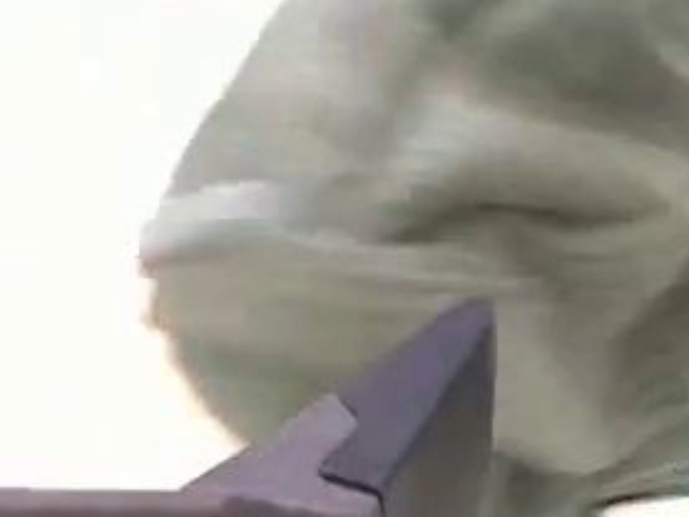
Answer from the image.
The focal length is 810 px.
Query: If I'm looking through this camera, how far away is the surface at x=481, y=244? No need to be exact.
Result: 15 cm
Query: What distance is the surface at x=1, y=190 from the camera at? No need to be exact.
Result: 45 cm
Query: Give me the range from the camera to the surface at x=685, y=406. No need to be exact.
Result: 16 cm
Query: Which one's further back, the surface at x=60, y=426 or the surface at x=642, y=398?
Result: the surface at x=60, y=426
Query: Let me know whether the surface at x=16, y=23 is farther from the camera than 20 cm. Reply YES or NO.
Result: YES
